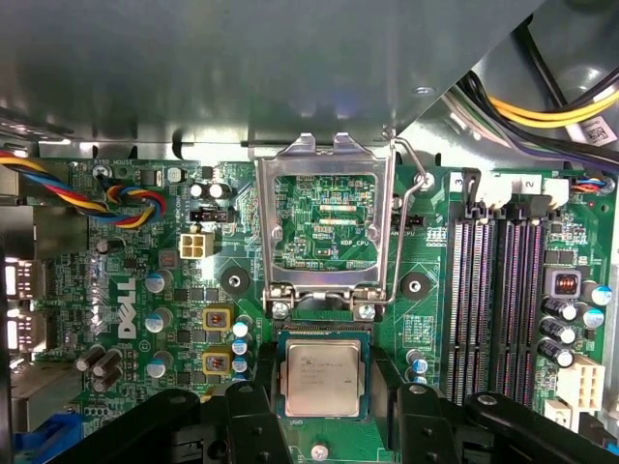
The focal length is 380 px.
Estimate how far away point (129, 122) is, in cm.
12.4
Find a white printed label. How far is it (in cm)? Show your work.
Location: (598, 132)
Edges: (586, 136), (609, 127)
Size in pixels = √((609 − 586)² + (136 − 127)²) = 25 px
Real size ≈ 1.0 cm
Depth = focal length × real size / size in pixels = 380 × 1.0 / 25 = 15.2 cm
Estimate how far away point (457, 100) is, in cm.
14.1
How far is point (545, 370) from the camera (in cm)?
16.0
